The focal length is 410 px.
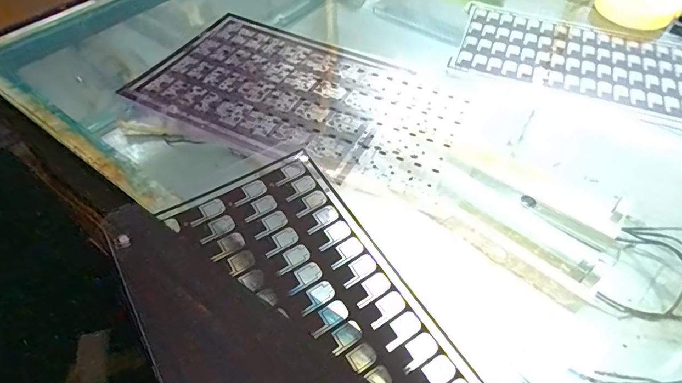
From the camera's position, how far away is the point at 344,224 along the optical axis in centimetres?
30.9

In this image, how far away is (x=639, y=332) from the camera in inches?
17.48

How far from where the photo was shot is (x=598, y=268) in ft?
1.608

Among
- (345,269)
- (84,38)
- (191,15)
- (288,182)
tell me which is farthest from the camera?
(191,15)

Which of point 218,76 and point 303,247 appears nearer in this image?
point 303,247

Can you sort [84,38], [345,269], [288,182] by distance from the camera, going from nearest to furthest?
1. [345,269]
2. [288,182]
3. [84,38]

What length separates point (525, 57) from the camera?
1.551ft

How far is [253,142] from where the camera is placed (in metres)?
0.378

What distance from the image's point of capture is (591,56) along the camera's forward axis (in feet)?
1.567

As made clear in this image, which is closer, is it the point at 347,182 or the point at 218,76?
the point at 347,182

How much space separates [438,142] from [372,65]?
132 mm

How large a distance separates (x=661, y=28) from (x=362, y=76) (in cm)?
42.3

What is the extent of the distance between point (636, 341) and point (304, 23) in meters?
0.749

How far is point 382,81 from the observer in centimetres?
43.6

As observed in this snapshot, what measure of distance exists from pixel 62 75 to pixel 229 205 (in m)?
0.391

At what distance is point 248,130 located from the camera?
38.9 centimetres

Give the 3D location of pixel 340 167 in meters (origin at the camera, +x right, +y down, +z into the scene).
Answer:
(0.000, -0.021, 0.358)

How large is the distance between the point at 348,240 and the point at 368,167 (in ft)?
0.273

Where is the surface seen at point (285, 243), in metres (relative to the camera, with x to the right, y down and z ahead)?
(-0.040, 0.038, 0.302)

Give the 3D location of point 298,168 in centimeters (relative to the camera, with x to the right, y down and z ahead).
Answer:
(-3.4, -1.9, 33.8)

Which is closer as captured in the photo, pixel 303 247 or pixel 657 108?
pixel 303 247

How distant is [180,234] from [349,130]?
176mm

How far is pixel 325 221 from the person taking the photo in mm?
311
